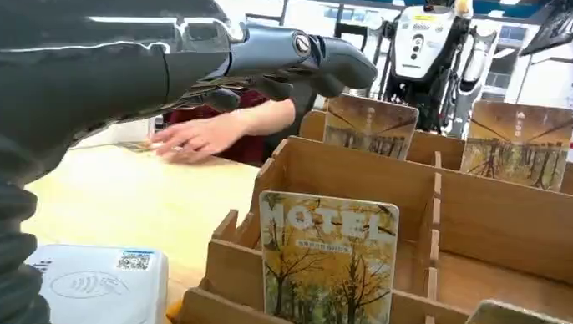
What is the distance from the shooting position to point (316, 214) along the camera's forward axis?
0.448ft

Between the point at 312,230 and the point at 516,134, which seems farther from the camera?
the point at 516,134

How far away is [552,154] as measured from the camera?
205 millimetres

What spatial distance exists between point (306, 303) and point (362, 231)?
0.142 feet

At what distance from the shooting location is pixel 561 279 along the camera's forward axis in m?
0.204

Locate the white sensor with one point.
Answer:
(102, 296)

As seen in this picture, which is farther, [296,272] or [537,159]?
[537,159]

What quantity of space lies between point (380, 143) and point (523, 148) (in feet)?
0.270

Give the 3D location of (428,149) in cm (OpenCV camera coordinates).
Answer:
(9.4, -0.8, 23.9)

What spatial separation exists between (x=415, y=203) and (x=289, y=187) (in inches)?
3.24

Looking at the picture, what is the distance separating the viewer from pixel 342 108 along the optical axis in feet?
0.724

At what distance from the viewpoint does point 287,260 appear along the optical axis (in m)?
0.147

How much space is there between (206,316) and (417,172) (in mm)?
146

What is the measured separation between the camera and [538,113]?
20.9 centimetres

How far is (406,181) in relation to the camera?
0.220 m

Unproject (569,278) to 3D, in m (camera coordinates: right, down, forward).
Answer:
(0.163, 0.067, 0.203)

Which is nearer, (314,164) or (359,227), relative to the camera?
(359,227)

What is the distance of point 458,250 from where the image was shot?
219mm
